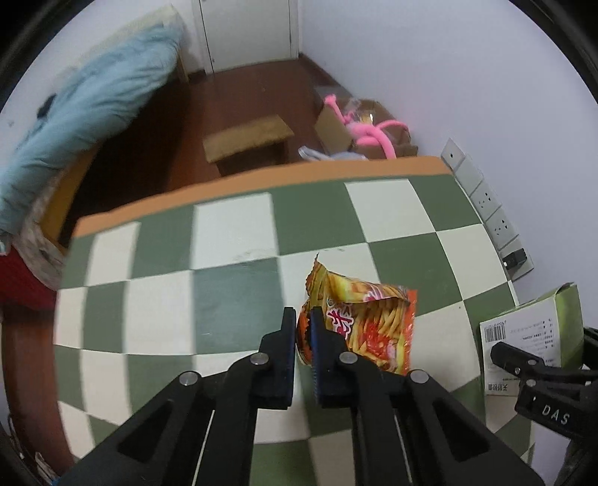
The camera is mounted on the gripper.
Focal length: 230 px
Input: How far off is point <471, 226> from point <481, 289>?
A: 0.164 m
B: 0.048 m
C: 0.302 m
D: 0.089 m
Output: D
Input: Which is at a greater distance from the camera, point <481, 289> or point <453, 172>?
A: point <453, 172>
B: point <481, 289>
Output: A
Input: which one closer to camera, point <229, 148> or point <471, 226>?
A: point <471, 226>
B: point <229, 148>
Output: A
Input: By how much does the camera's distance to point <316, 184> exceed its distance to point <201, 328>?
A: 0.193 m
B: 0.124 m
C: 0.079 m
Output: C
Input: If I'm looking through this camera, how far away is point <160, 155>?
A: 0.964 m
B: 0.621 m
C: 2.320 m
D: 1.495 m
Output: A
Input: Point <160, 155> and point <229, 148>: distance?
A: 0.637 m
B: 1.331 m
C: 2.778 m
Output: A
